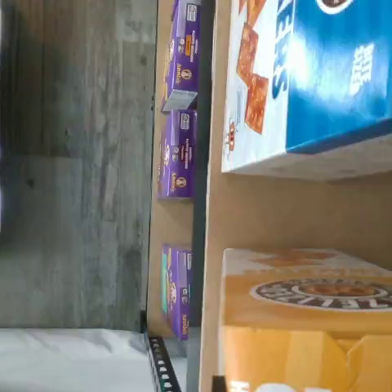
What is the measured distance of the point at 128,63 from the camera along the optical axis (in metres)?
1.046

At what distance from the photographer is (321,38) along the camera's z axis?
0.556 feet

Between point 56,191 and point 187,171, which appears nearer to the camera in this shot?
point 187,171

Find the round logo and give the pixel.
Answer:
[342, 292]

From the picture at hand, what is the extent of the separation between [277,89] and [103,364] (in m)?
0.835

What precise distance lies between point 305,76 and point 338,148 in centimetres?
3.0

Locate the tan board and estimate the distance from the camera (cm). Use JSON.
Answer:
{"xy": [303, 212], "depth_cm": 33.5}

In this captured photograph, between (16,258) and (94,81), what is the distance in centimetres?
38.7

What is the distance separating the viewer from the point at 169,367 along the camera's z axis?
30.33 inches

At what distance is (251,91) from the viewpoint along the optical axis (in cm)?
25.7

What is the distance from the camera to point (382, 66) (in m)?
0.127

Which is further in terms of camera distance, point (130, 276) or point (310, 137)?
point (130, 276)

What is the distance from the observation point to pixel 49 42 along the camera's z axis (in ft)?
3.356

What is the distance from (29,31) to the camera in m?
1.017

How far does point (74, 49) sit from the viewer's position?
103.0 cm

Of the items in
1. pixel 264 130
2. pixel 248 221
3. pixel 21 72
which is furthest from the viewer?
pixel 21 72

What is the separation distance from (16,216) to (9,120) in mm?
190

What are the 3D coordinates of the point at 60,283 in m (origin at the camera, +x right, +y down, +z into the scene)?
(-0.270, 0.176, 1.009)

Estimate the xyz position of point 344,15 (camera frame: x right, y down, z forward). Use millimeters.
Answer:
(47, -57, 154)
